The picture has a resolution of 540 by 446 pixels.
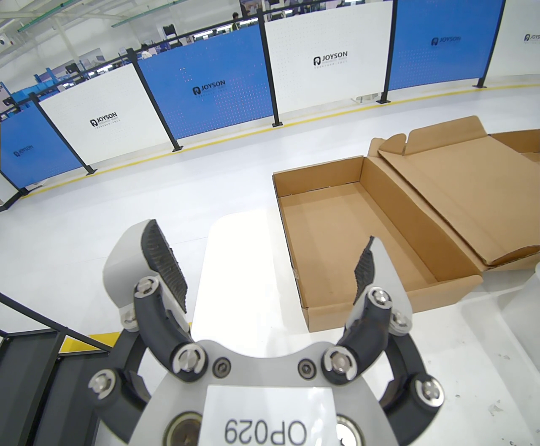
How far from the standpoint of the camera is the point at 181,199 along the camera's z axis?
189.3cm

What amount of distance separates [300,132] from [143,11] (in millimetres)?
3165

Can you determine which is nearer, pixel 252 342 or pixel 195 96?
pixel 252 342

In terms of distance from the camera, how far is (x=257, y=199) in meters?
1.689

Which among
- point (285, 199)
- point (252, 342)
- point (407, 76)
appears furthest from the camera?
point (407, 76)

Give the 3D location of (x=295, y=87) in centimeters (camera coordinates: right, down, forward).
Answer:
(41.8, -174.0, 246.4)

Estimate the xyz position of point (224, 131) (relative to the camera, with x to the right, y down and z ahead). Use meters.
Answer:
(-0.538, -1.367, 2.887)

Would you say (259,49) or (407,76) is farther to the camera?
(407,76)

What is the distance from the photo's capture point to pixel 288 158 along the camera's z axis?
6.757 feet

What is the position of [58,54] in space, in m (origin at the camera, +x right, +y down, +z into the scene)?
(-3.419, -2.894, 2.949)

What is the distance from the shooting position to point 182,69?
2334 mm

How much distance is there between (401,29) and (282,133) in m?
1.744

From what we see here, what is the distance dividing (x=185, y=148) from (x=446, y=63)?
3.567 metres

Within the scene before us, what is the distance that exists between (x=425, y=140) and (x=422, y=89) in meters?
3.318

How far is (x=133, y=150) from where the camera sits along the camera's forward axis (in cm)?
289.5

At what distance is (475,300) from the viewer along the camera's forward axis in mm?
256

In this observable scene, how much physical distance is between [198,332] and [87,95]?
343.5cm

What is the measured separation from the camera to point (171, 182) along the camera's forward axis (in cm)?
217.4

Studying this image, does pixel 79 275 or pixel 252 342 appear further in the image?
pixel 79 275

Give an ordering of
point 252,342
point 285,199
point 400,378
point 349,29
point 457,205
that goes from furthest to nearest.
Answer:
point 349,29, point 285,199, point 457,205, point 252,342, point 400,378

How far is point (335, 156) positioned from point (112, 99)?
9.231 ft

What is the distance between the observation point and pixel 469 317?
0.243 meters

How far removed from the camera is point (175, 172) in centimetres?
230.6
